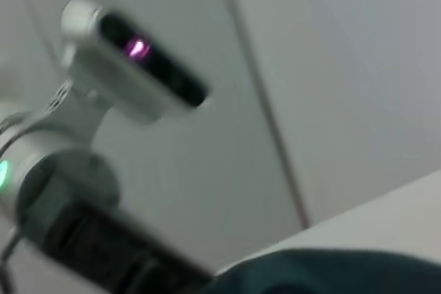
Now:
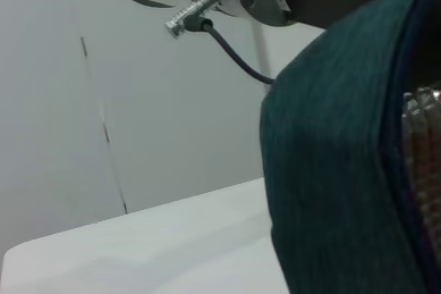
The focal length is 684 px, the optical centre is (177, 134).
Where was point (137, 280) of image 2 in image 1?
out of view
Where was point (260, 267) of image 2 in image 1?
out of view
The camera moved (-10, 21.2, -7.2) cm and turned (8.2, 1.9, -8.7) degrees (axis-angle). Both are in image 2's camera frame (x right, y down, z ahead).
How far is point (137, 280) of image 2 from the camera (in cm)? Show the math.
In image 1: out of view, so can't triangulate
Depth ~ 55.1 cm
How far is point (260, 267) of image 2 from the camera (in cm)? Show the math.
In image 1: out of view, so can't triangulate
Depth ~ 52.8 cm
